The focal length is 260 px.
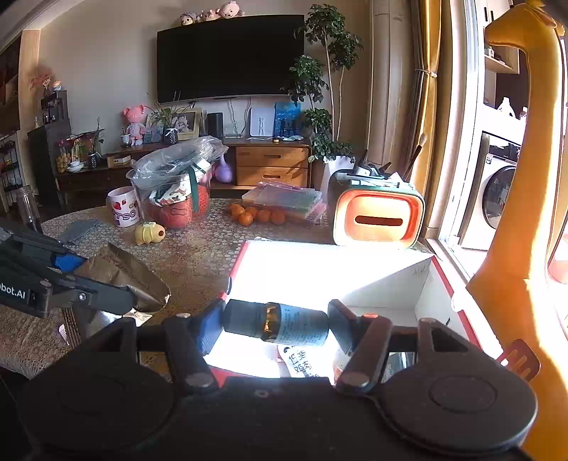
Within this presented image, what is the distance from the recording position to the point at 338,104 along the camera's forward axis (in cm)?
164.2

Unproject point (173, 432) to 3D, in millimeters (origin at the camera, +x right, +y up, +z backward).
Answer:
(-20, -35, -37)

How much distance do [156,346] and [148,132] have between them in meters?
2.41

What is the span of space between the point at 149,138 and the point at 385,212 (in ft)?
7.22

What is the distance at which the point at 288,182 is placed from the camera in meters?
1.81

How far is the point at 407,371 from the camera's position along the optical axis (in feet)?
0.18

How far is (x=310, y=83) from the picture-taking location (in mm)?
1523

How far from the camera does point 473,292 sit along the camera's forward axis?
0.54 m

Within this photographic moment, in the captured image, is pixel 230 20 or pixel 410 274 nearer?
pixel 410 274

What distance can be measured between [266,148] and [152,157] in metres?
1.25

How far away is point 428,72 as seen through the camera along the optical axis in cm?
111.4

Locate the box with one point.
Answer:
[440, 280]

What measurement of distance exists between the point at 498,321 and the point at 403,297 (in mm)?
334

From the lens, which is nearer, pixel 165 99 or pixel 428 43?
pixel 428 43

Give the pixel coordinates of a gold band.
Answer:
(277,323)

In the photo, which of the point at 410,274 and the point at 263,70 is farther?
the point at 263,70

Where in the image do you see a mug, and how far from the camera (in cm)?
(123, 211), 61.5 cm

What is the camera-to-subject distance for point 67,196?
6.769 ft

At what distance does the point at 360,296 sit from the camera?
385 mm

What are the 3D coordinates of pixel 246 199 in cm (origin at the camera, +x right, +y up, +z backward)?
(-8.3, 11.0, -68.0)
